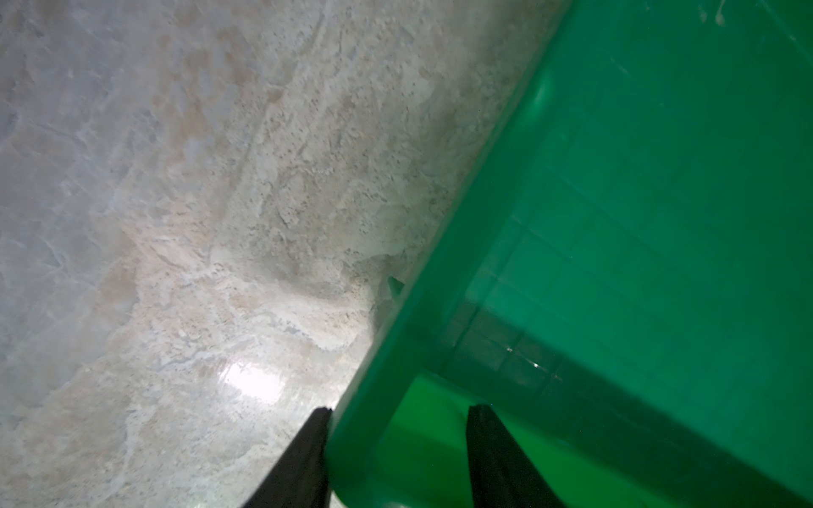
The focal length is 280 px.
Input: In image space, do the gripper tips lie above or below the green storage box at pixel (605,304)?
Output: Below
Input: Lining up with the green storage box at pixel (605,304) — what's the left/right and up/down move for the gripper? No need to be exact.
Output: Right by 10 cm, then up by 0 cm
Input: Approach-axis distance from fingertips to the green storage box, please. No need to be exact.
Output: 5 cm
